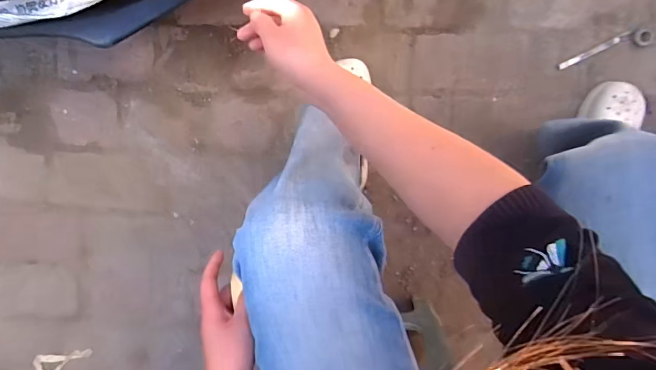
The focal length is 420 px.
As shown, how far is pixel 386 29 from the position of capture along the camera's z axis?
0.804m

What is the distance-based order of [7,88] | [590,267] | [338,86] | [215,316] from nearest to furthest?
[590,267] → [338,86] → [215,316] → [7,88]

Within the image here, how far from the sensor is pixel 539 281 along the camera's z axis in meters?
0.261

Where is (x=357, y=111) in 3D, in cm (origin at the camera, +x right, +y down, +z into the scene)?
(2.4, -6.2, 35.9)

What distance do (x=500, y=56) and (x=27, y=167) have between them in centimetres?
94.7

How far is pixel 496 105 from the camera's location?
0.831 metres

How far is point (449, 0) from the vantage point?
2.645 ft

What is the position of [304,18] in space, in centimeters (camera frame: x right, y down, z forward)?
(-2.4, -16.1, 40.8)

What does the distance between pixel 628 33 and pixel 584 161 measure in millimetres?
557

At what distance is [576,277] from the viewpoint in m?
0.256

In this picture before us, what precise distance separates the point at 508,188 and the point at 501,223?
26mm

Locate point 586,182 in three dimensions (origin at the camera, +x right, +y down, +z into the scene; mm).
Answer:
(257, -2, 438)

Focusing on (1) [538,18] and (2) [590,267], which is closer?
(2) [590,267]

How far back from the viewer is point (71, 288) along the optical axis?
2.710 feet

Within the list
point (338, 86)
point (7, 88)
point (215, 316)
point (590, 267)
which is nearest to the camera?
point (590, 267)

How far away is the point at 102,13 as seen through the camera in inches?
21.14

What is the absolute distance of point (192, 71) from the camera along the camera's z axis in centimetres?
79.6

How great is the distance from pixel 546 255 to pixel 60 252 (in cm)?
87.8

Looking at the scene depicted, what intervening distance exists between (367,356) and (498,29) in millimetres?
688

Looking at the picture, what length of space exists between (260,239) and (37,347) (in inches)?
30.86

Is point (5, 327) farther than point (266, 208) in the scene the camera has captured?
Yes

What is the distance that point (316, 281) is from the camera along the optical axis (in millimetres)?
350

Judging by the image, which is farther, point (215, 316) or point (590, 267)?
point (215, 316)
